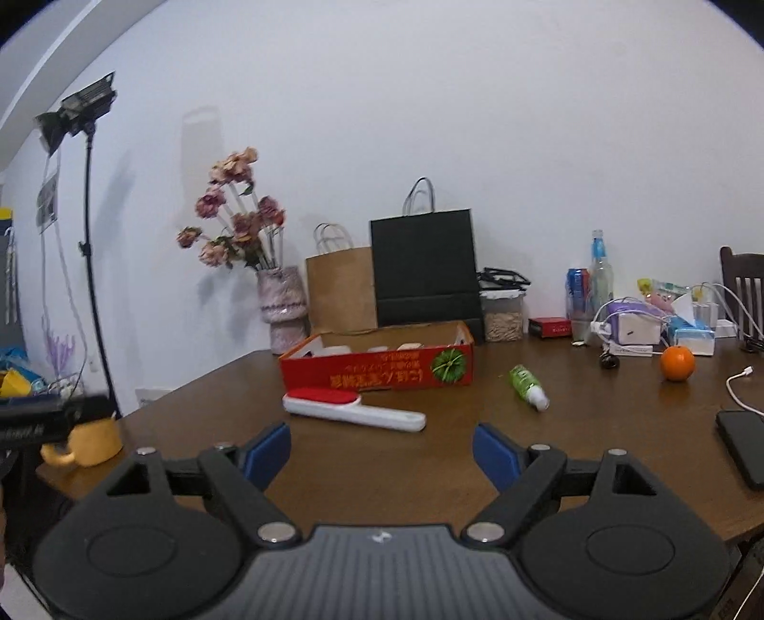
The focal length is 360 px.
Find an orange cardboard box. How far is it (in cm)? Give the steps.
Pixel: (441, 360)
Opposite edges: (280, 364), (473, 352)
Size in pixels = sqrt((473 - 280)**2 + (364 - 352)**2) = 193 px
Actual size ~ 32.3 cm
Distance from the camera = focal length * actual size / size in pixels = 360 * 32.3 / 193 = 60.2 cm
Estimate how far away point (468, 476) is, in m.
0.321
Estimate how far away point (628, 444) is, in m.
0.310
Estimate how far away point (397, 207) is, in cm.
90.3
